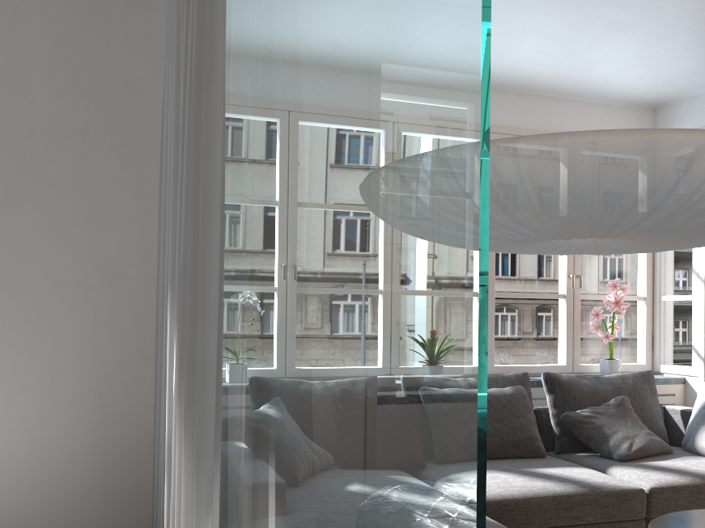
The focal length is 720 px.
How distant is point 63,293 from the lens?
10.3 ft

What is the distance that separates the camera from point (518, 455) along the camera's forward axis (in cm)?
383

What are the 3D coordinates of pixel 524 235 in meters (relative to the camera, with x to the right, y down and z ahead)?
(0.50, -0.08, 2.08)

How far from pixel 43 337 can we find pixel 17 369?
0.17 m

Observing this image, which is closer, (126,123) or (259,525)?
(259,525)

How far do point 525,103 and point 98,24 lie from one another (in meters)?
2.92

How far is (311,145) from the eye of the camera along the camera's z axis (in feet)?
3.64

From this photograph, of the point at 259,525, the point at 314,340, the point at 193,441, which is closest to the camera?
the point at 314,340

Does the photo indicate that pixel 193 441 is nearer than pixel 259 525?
No

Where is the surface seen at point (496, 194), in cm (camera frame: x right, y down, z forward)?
(37, -18, 185)

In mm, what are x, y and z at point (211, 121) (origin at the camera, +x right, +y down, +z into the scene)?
(-313, -316, 1623)

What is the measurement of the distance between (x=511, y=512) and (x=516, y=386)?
1122 millimetres

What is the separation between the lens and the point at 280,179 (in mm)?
1319

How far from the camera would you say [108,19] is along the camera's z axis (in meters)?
3.28

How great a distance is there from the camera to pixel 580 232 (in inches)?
79.2

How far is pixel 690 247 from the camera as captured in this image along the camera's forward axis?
91.3 inches

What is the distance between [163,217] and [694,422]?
3200 mm

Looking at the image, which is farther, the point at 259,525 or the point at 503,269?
the point at 503,269

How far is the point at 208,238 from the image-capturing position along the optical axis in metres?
1.60

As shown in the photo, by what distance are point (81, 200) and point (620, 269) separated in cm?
5211

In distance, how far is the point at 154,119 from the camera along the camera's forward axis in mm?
3314

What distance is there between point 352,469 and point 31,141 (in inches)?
110

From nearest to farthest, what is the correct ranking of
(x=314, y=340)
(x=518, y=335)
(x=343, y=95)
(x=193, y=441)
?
(x=343, y=95) < (x=314, y=340) < (x=193, y=441) < (x=518, y=335)
